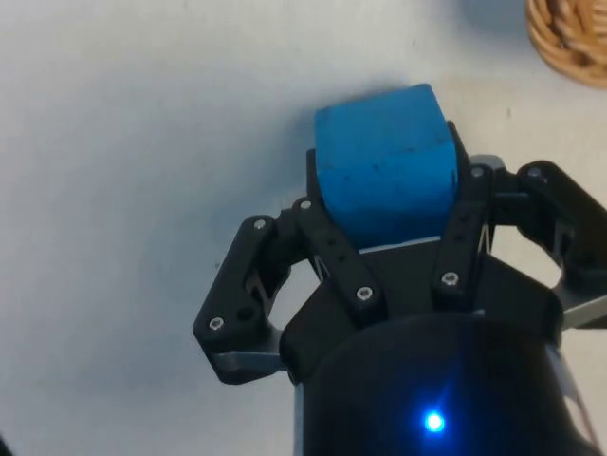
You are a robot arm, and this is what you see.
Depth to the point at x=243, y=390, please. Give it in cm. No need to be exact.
39 centimeters.
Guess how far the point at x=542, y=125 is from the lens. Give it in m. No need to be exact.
0.27 meters.
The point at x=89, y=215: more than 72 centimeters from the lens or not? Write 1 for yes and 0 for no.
0
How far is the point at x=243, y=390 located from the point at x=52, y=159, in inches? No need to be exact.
8 inches.
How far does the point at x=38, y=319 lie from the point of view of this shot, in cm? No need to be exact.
34 centimeters.
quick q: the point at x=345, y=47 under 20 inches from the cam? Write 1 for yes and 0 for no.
1
